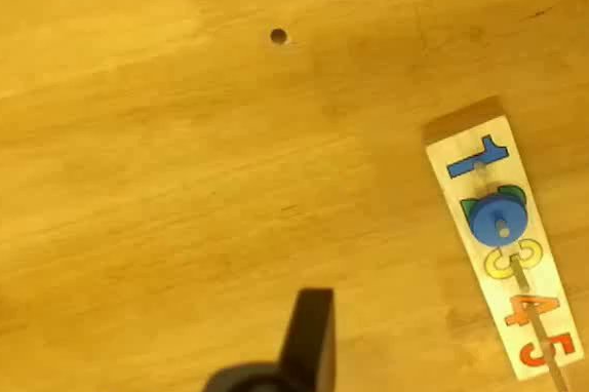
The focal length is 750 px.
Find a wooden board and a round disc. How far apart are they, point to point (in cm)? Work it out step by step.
Wooden board: pixel (462, 125), depth ≈ 47.2 cm
Round disc: pixel (497, 221), depth ≈ 49.4 cm
Gap in the image plane ≈ 6.4 cm
Depth gap = 49.4 - 47.2 = 2.2 cm
Distance = √(gap in the image plane² + depth gap²) = √(6.4² + 2.2²) = 6.8 cm
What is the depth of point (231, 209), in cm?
48.2
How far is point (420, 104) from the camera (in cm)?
46.1
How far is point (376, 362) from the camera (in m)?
0.563
